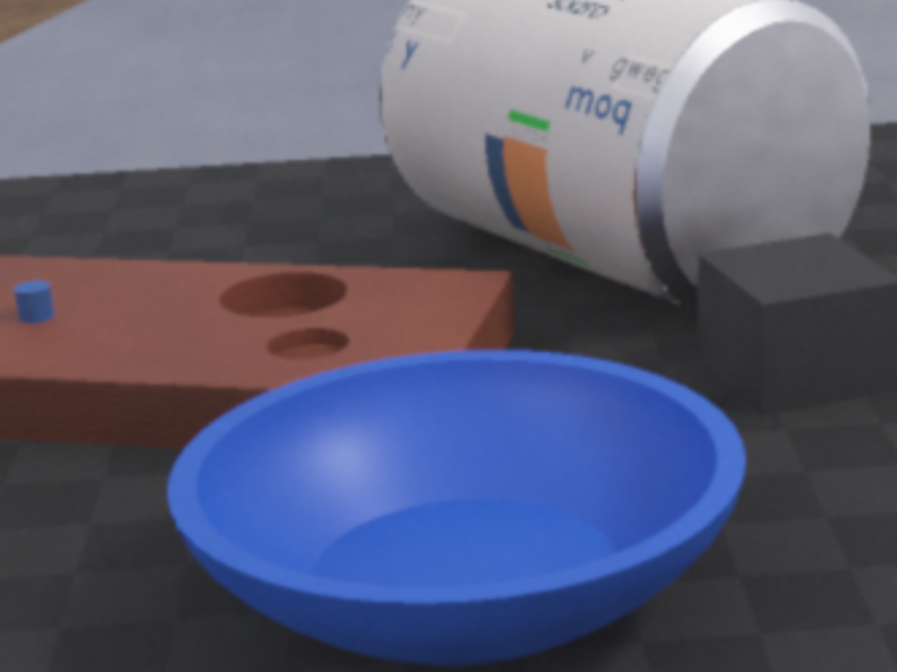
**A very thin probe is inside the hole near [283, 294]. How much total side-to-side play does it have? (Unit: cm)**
3.0

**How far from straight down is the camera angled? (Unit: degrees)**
68

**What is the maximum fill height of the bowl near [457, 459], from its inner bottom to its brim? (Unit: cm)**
2.1

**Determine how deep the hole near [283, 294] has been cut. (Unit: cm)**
0.9

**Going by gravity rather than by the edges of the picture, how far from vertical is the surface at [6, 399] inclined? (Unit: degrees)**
0

